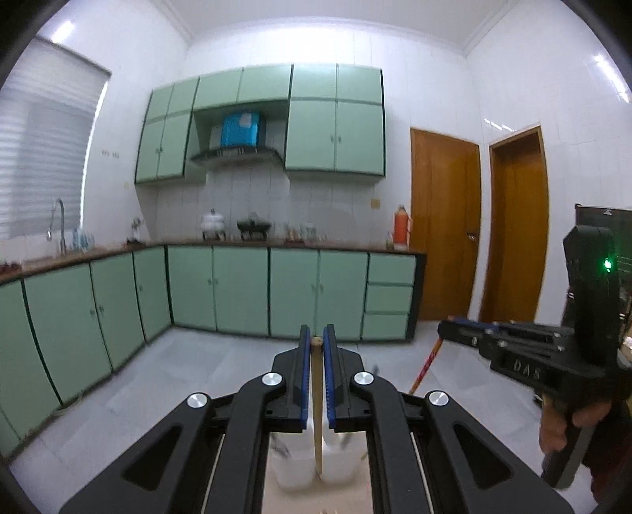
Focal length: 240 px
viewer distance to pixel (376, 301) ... 1.8 meters.
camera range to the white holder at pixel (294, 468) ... 0.3 meters.
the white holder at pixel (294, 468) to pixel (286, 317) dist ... 1.6 meters.
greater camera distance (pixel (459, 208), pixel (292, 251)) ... Pixel (459, 208).
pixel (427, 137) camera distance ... 2.0 meters.
